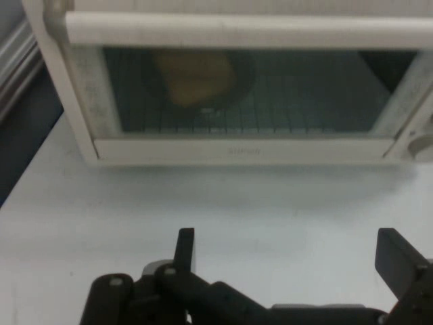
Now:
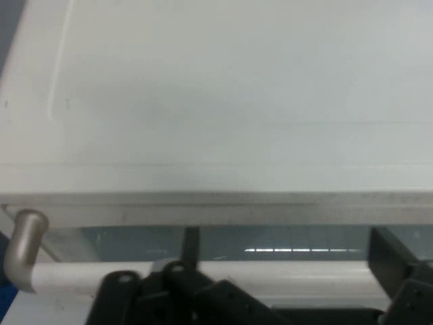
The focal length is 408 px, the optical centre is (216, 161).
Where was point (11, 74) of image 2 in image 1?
out of view
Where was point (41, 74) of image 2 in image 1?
out of view
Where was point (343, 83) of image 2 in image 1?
out of view
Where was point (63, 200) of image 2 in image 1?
out of view
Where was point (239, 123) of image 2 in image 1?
out of view
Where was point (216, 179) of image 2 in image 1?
out of view
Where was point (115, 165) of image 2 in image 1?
out of view
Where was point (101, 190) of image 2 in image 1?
out of view
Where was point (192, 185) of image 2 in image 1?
out of view
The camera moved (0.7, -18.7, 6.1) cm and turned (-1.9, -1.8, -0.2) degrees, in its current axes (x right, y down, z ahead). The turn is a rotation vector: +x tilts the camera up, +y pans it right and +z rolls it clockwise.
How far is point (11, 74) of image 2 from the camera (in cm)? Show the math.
Match in image 1: out of view, so can't triangulate
Depth by eye ~ 31.8 cm
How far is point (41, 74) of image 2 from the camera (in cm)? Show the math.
Match in image 1: out of view, so can't triangulate
Depth by eye ~ 32.0 cm
